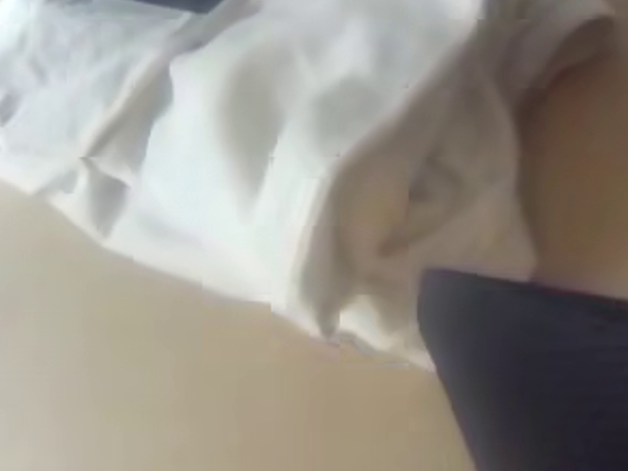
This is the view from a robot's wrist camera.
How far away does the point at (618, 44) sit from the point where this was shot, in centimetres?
24.7 centimetres.
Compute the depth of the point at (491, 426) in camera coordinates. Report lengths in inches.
3.7 inches.
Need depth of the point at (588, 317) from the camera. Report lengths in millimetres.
73 millimetres.
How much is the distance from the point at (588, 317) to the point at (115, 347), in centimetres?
21.0 centimetres.
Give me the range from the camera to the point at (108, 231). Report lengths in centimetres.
27.8 centimetres.
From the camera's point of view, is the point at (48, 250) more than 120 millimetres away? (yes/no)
Yes.
